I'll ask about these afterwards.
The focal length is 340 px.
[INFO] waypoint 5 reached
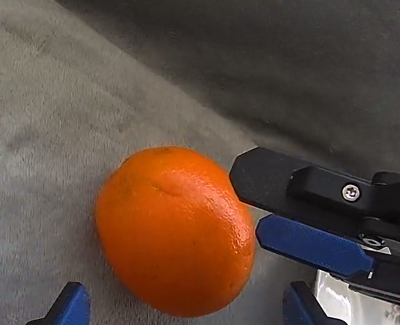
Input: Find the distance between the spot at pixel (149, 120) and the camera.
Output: That's 0.199 meters.
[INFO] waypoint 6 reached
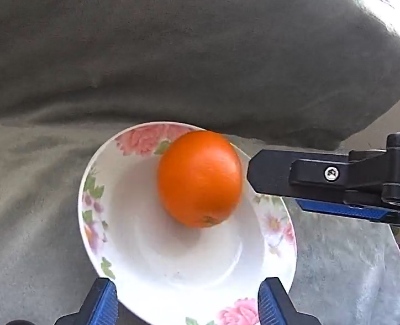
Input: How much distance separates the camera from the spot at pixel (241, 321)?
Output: 0.215 meters.
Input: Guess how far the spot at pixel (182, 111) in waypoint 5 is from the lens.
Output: It's 0.220 meters away.
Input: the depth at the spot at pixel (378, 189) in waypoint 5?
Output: It's 0.116 meters away.
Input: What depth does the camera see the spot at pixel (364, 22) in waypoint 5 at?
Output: Close to 0.206 meters.
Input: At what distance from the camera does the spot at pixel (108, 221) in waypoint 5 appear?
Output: The camera is 0.148 meters from the spot at pixel (108, 221) in waypoint 5.
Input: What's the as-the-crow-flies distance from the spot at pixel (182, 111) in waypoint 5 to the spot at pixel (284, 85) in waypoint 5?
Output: Estimated: 0.103 meters.
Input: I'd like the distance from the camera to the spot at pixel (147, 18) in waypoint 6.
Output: About 0.244 meters.
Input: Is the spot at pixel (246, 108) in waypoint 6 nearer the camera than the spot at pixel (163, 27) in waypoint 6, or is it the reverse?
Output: The nearer one is the spot at pixel (163, 27) in waypoint 6.
